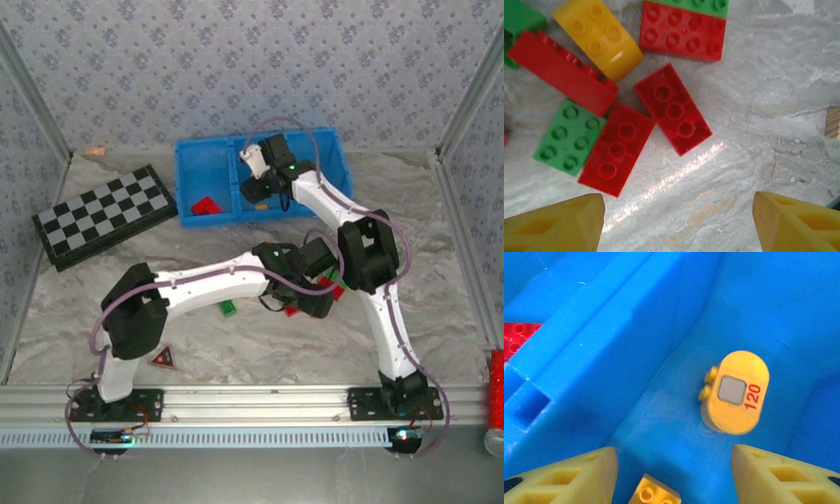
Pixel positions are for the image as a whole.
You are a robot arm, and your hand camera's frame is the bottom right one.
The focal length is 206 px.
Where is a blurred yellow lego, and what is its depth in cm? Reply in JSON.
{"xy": [735, 394], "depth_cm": 14.7}
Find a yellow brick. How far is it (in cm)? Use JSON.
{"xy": [656, 494], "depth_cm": 13.9}
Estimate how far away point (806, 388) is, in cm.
18.8
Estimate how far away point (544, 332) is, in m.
0.068
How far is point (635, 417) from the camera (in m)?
0.170
